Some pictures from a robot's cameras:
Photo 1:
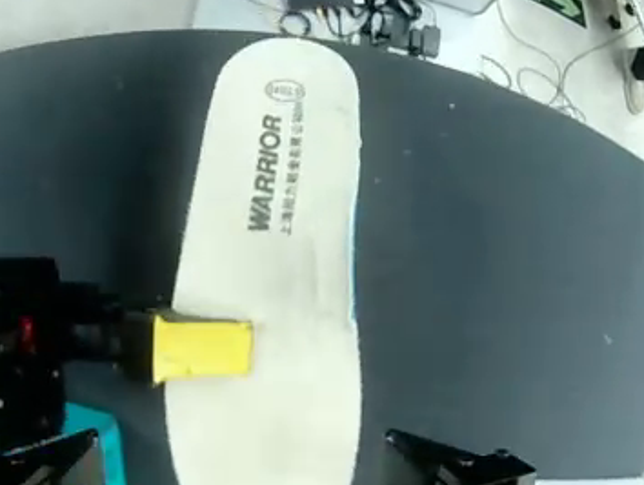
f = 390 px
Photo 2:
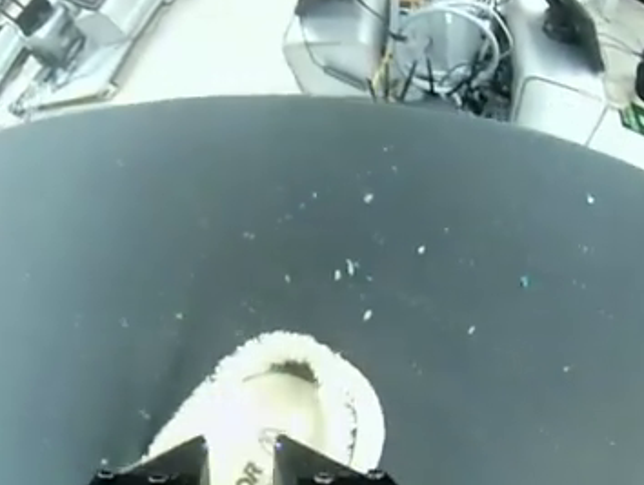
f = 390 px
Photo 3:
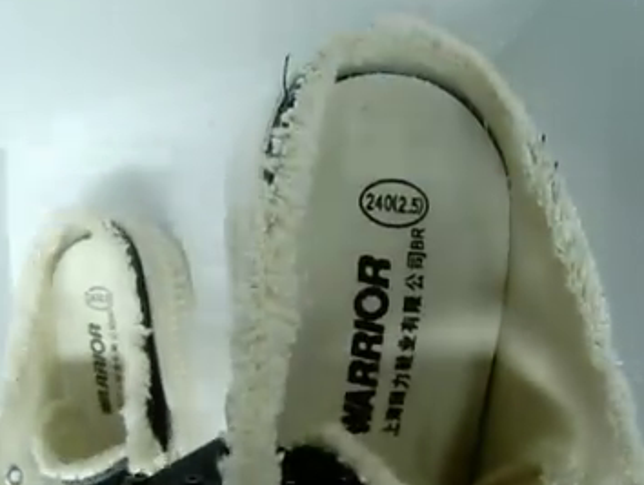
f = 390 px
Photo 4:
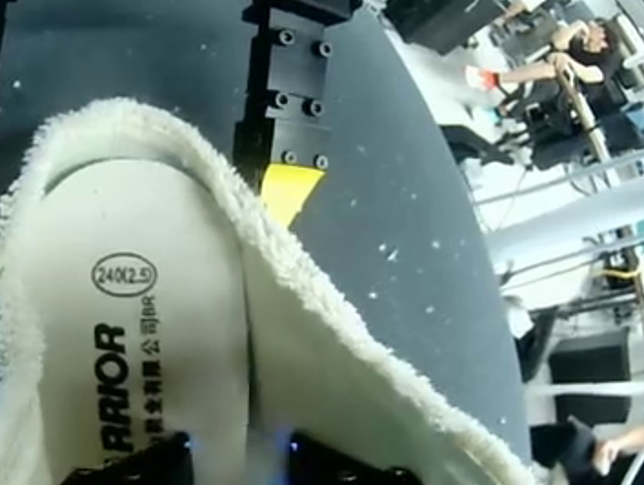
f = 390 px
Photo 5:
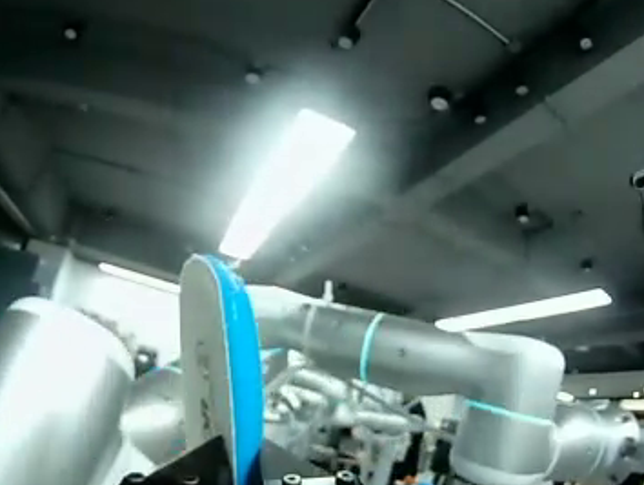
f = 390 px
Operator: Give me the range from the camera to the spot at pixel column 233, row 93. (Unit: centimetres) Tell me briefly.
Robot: Estimated at 231.6cm.
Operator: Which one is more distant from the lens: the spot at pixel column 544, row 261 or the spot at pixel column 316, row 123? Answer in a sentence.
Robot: The spot at pixel column 544, row 261 is more distant.
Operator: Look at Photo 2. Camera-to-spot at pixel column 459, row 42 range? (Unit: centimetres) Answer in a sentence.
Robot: It's roughly 84.3cm from the lens.
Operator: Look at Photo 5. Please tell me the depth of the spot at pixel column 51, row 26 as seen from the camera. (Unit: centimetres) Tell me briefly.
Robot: Approximately 176.5cm.
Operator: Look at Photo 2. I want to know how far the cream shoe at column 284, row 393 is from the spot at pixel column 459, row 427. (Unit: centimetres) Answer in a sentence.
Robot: It's about 8.4cm.
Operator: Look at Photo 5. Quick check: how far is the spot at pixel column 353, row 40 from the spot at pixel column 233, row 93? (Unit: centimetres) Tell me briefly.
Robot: 87.7cm or so.
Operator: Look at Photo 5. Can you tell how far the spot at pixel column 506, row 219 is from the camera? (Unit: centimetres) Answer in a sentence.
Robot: I'd estimate 291.8cm.
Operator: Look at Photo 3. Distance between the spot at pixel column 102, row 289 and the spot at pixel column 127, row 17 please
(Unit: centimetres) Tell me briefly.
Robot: About 17.8cm.
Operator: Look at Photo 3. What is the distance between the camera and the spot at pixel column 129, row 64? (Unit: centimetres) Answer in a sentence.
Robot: I'd estimate 19.8cm.
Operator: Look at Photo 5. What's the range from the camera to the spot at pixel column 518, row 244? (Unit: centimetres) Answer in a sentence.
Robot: The camera is 305.5cm from the spot at pixel column 518, row 244.
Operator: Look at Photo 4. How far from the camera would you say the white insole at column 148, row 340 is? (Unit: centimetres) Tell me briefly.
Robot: Approximately 9.1cm.
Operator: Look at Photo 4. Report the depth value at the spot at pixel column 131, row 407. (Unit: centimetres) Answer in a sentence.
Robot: It's 8.5cm away.
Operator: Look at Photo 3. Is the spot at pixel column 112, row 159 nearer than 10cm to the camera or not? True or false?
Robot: False
